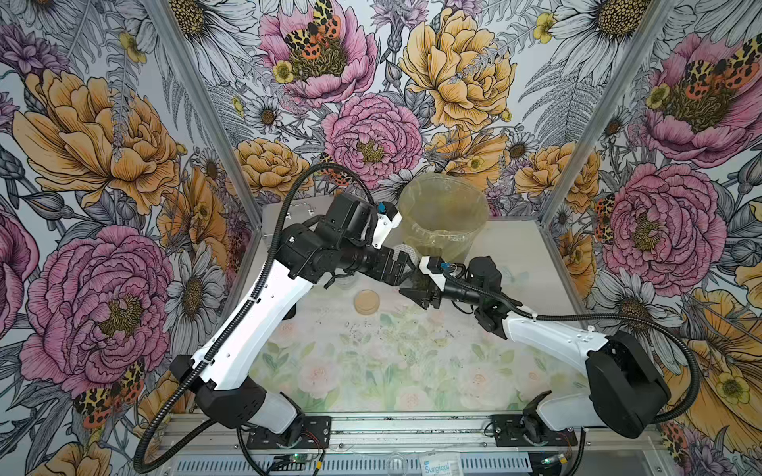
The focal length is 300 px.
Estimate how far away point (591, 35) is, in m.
0.79
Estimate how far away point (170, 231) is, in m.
0.78
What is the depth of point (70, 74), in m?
0.54
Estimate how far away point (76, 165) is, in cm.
54.4
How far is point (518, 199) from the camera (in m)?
1.21
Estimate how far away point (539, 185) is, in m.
1.16
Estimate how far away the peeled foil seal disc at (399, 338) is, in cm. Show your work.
Actual size ≈ 8.6 cm
Endpoints: (389, 348), (409, 328)
Size in pixels = √((409 - 389)² + (348 - 328)²) = 28 px
Depth = focal length × actual size / size in pixels = 300 × 8.6 / 28 = 92.1 cm
